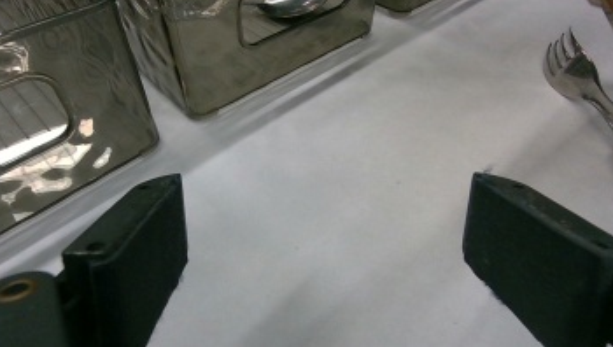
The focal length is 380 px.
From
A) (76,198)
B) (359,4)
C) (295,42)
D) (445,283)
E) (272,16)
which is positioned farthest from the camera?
(272,16)

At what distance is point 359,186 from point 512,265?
0.104m

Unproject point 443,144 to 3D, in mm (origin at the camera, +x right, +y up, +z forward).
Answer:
(71, 15, 199)

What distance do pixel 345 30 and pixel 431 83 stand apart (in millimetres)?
65

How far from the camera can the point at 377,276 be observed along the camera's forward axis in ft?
0.487

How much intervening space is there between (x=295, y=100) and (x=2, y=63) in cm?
13.7

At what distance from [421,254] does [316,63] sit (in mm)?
144

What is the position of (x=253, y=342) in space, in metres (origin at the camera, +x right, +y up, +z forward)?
(-0.018, -0.058, 0.131)

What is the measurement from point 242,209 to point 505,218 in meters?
0.115

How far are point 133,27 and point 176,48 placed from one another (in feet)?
0.133

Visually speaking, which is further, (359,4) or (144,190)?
(359,4)

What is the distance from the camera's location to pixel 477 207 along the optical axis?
85 millimetres

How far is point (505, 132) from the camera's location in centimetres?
20.6

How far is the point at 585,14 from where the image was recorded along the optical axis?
0.983ft

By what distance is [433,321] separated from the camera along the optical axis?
0.137 meters

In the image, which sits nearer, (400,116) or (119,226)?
(119,226)

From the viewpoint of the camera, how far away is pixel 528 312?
0.244 feet

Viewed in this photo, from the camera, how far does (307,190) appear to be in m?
0.177

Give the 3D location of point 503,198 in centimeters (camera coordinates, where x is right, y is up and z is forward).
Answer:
(3.9, -0.5, 7.7)

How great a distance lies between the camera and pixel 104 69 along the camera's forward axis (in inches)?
5.82

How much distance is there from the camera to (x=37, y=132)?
0.192 meters

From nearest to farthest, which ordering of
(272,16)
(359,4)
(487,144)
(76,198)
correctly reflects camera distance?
(76,198) < (487,144) < (359,4) < (272,16)

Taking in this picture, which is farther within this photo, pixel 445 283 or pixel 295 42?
pixel 295 42
